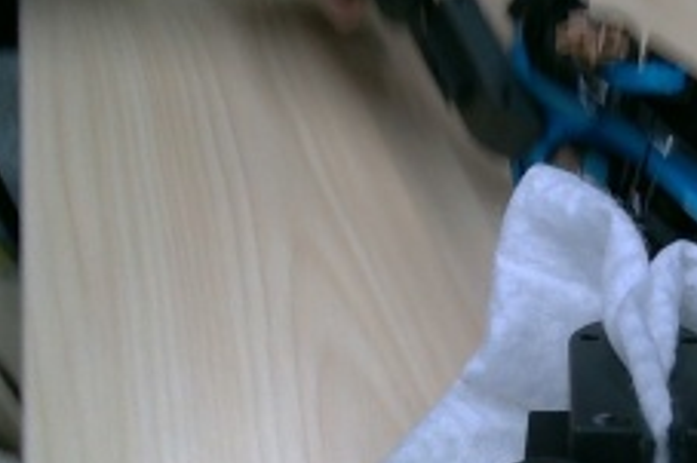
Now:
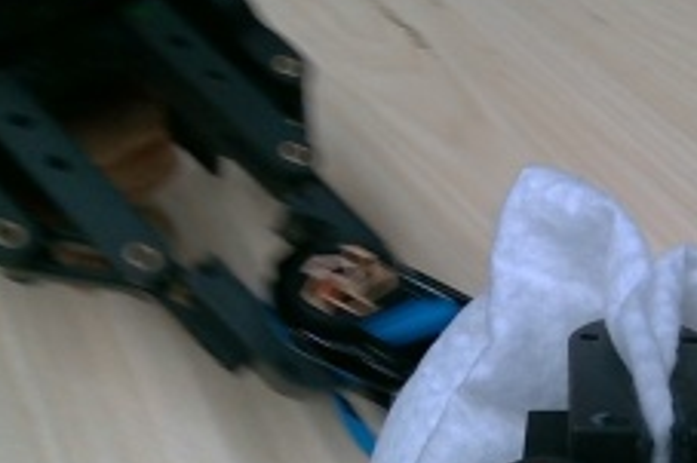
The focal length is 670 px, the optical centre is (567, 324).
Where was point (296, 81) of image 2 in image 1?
moved
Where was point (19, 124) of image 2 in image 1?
out of view
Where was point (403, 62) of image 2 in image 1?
out of view
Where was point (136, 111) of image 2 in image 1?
out of view
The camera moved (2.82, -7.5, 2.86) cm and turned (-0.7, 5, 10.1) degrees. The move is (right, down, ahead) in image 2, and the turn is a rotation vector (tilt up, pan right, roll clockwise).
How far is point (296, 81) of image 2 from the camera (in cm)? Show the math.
Match in image 1: it moved, so can't triangulate
Depth ~ 16.1 cm
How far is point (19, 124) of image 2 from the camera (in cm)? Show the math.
Match in image 1: out of view, so can't triangulate
Depth ~ 13.6 cm
